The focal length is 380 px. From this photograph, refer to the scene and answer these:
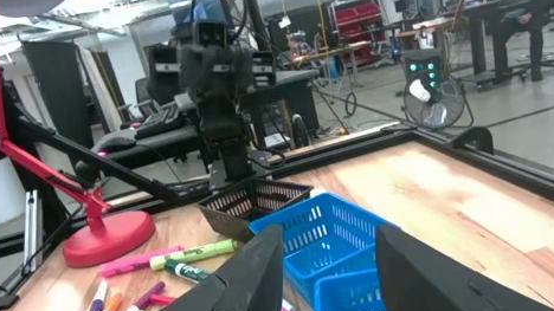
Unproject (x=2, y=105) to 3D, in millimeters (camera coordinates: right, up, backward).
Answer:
(-452, 82, -655)

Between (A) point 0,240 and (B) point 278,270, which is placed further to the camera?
(A) point 0,240

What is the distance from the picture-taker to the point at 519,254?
0.366m

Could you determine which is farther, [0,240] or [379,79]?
[379,79]

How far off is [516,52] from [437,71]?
127.9cm

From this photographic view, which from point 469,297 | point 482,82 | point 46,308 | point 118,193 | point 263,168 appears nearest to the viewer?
point 469,297

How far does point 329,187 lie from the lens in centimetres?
65.6

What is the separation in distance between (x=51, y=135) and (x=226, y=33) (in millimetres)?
368

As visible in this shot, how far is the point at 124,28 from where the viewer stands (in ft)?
14.366

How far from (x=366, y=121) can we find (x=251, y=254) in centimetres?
376.7

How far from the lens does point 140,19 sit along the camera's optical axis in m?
4.350

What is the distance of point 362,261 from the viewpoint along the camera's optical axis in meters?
0.337

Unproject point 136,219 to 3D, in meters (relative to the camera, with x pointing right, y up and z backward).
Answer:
(-0.241, -0.111, -0.668)

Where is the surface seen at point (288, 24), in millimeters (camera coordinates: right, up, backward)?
(131, 1458, -4341)

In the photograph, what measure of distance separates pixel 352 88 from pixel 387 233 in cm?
428.8

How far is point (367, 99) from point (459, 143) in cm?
356.9

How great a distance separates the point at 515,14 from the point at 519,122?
61.31 inches

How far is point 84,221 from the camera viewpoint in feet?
2.443

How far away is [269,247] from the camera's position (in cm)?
8.7

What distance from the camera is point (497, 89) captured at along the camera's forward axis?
13.929ft

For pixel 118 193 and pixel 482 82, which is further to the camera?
pixel 482 82

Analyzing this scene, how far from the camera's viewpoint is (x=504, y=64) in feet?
13.714

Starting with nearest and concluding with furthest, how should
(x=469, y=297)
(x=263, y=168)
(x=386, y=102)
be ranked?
1. (x=469, y=297)
2. (x=263, y=168)
3. (x=386, y=102)
